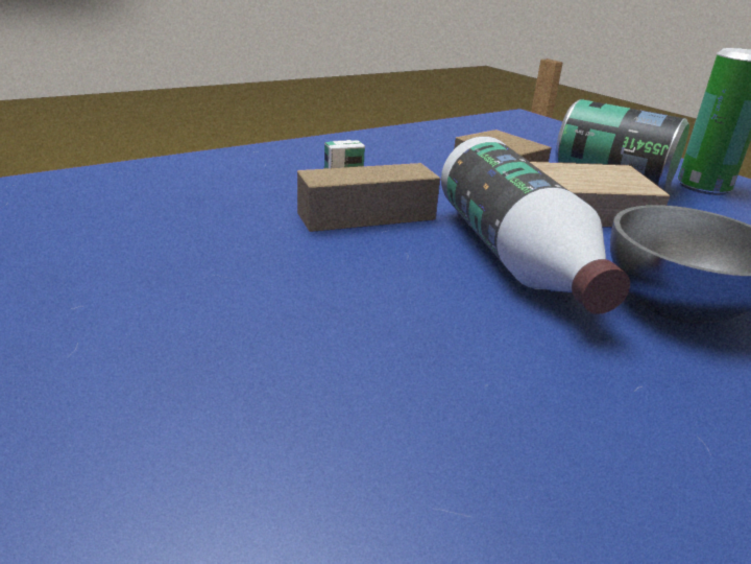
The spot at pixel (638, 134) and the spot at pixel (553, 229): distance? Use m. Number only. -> 0.266
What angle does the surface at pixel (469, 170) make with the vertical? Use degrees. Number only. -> 36
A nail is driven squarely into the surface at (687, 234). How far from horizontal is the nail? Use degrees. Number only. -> 14
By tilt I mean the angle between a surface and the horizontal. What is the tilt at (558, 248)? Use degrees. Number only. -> 56
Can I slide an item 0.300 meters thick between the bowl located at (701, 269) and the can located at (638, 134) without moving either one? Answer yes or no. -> no
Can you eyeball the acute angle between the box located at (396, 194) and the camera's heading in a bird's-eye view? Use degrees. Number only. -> 68
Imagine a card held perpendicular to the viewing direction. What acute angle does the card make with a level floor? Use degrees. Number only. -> 61
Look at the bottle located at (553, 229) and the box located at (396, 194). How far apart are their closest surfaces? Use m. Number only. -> 0.007
